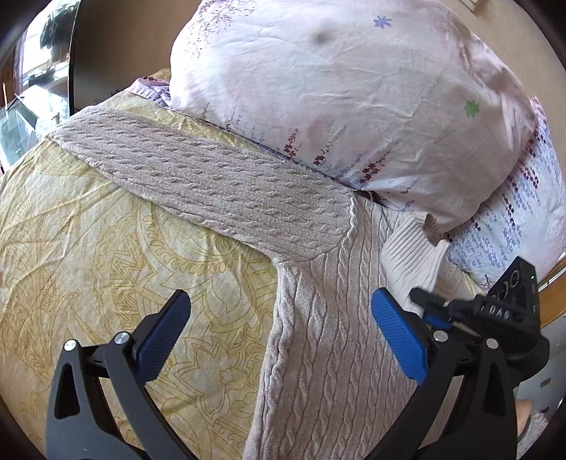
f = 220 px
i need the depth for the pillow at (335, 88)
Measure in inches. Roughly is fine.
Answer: 7 inches or so.
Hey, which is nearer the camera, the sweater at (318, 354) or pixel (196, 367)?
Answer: Pixel (196, 367) is closest.
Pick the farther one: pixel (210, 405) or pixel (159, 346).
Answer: Probably pixel (210, 405).
